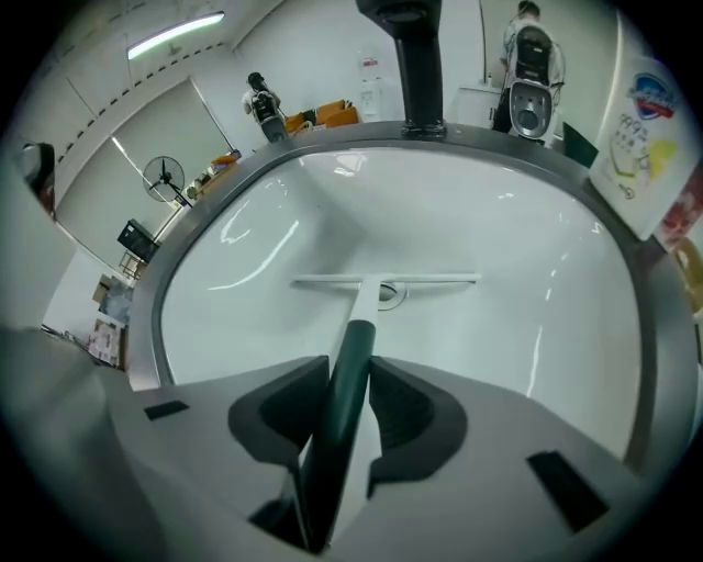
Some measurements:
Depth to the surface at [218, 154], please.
around 238 centimetres
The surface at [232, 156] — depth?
around 230 centimetres
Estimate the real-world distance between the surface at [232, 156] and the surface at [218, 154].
around 61 centimetres
